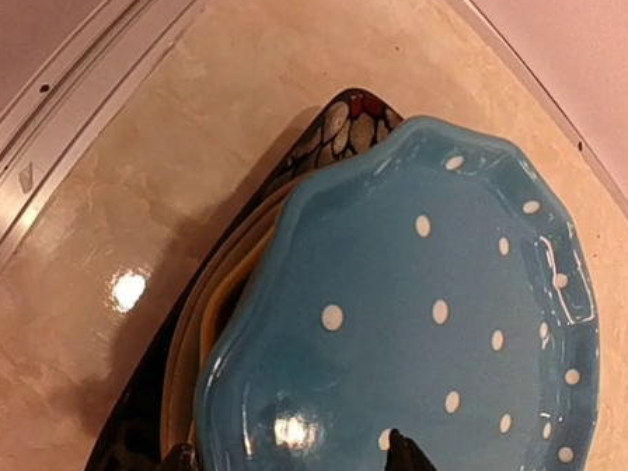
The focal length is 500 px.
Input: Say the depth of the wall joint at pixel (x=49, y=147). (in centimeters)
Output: 19.2 cm.
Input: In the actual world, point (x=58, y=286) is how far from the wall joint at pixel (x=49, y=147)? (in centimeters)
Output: 7.0 cm.
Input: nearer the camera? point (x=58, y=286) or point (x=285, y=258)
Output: Point (x=285, y=258).
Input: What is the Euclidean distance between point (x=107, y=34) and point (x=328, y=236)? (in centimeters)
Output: 16.2 cm.
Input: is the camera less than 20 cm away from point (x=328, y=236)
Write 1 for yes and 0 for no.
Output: 1
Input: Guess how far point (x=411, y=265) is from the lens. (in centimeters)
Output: 15.4 cm.
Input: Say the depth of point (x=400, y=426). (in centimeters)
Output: 14.7 cm.
